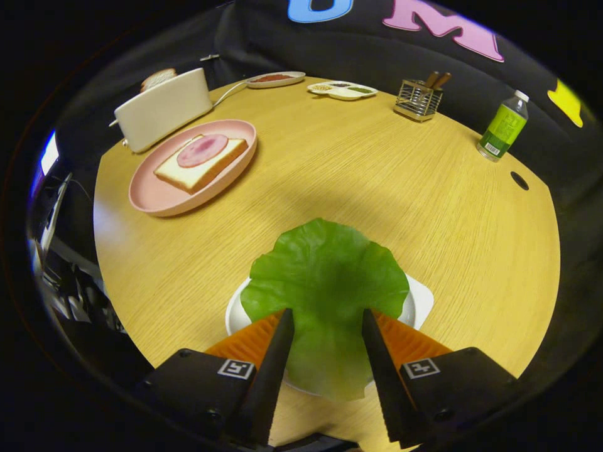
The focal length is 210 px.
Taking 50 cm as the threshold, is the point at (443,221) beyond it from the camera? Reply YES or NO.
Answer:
NO
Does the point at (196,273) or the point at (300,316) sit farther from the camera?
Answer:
Measured from the camera, the farther of the point at (196,273) and the point at (300,316) is the point at (196,273).
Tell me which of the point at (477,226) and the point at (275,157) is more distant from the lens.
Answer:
Of the point at (477,226) and the point at (275,157), the camera is farther from the point at (275,157).
